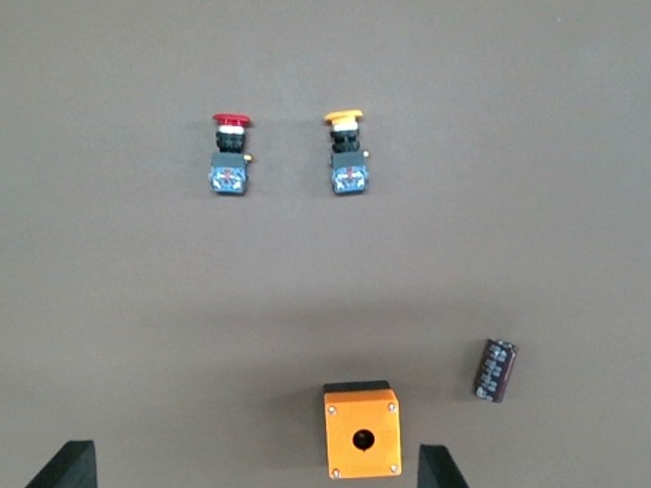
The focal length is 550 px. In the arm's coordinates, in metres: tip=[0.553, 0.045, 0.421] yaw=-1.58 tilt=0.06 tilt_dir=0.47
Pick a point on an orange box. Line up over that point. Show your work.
Orange box: pixel (359, 409)
Going straight down, the gripper lands at: (295, 288)
Gap right in the image ≈ 0.062 m
Gap up in the image ≈ -0.112 m
Image right, in the arm's axes = (cos(yaw), sin(yaw)) = (cos(-1.58), sin(-1.58)) = (-0.009, -1.000)
Image up, in the arm's axes = (-sin(yaw), cos(yaw)) = (1.000, -0.009)
Move = gap right · image right + gap up · image up = 0.062 · (-0.009, -1.000) + (-0.112) · (1.000, -0.009) = (-0.113, -0.061) m
Goal = tip + move = (0.553, 0.045) + (-0.113, -0.061) = (0.440, -0.016) m
Length of the move = √((-0.113)² + (-0.061)²) = 0.128 m
Lined up before the move (within 0.02 m)? 0.128 ≥ 0.02, so no
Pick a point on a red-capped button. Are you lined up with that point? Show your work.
Red-capped button: pixel (227, 118)
Going straight down, the gripper lands at: (295, 288)
Gap right in the image ≈ -0.063 m
Gap up in the image ≈ 0.173 m
Image right, in the arm's axes = (cos(yaw), sin(yaw)) = (cos(-1.58), sin(-1.58)) = (-0.009, -1.000)
Image up, in the arm's axes = (-sin(yaw), cos(yaw)) = (1.000, -0.009)
Move = gap right · image right + gap up · image up = -0.063 · (-0.009, -1.000) + 0.173 · (1.000, -0.009) = (0.174, 0.061) m
Goal = tip + move = (0.553, 0.045) + (0.174, 0.061) = (0.727, 0.106) m
Length of the move = √(0.174² + 0.061²) = 0.184 m
Lined up (within 0.02 m)? 0.184 ≥ 0.02, so no
